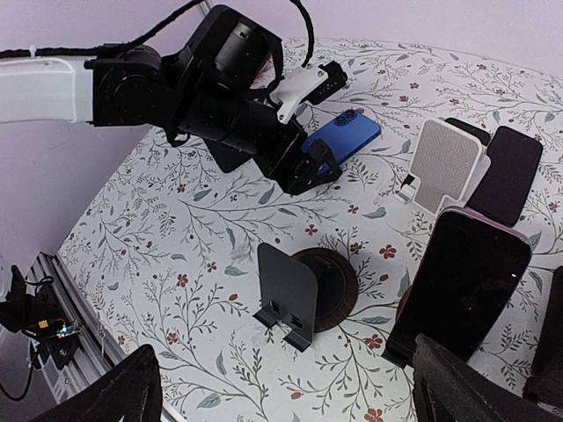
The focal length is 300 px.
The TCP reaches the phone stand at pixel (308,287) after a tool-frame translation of 2.0 cm to the right, 7.1 cm down and 12.4 cm forward.
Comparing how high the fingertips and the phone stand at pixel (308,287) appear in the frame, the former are lower.
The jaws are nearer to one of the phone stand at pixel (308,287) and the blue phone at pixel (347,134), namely the phone stand.
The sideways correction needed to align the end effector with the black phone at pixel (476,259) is 12.6 cm to the right.
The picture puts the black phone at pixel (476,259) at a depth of 16.6 cm.
